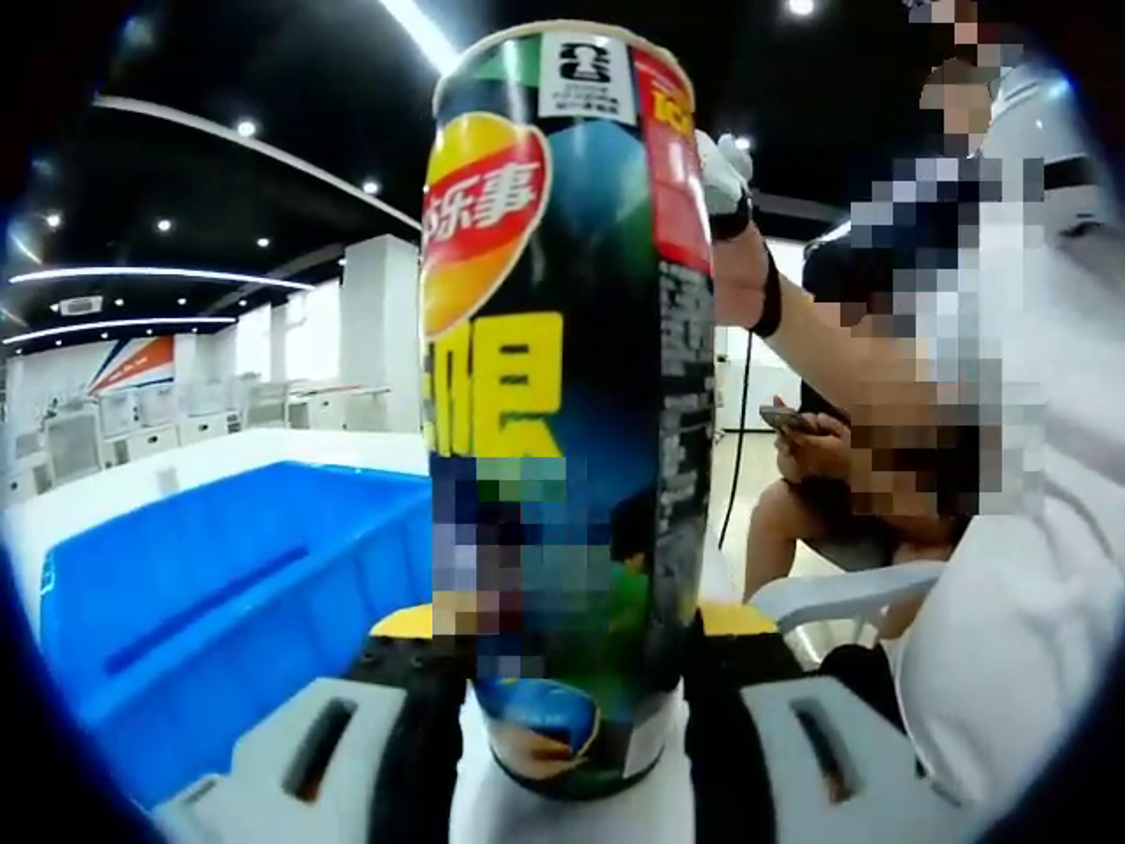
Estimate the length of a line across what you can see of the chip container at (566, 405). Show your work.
Actual size ≈ 5.4 cm
Opposite edges: (424, 408), (714, 408)
Size in the image = 714 - 424 = 290 px
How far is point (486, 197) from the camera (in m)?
0.05
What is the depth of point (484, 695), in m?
0.07
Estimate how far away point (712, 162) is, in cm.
19.6
